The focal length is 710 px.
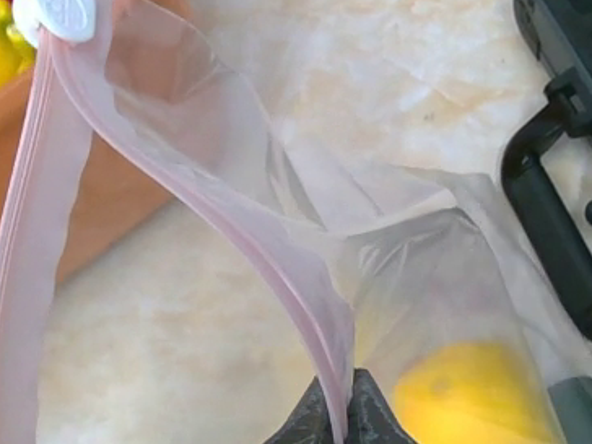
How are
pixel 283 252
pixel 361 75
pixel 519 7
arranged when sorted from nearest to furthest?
pixel 283 252 < pixel 519 7 < pixel 361 75

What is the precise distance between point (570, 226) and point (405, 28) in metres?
0.193

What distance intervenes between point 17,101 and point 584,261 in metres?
0.285

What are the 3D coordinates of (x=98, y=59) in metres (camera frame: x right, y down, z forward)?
(-0.041, -0.033, 0.154)

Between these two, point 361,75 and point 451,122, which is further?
point 361,75

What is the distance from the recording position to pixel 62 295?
0.465 meters

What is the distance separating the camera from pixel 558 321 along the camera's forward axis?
14.29 inches

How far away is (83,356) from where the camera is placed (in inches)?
17.39

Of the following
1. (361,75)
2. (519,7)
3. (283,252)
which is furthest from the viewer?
(361,75)

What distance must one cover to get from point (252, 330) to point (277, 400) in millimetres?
46

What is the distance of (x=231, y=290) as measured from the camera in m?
0.436

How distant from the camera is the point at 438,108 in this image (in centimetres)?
45.7

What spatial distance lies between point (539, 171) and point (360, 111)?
13.0 cm

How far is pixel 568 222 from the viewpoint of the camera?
376 millimetres

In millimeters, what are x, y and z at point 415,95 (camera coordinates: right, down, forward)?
(80, -83, 465)

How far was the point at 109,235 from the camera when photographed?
437mm

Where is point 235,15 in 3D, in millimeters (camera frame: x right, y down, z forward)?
(-42, -149, 534)

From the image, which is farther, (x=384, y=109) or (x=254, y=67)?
(x=254, y=67)

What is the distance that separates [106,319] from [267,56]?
21.2 cm

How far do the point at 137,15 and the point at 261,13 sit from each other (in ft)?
1.247

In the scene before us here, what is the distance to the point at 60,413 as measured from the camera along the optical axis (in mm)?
428

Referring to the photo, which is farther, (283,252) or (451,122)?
(451,122)

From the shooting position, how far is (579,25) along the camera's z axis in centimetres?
39.5
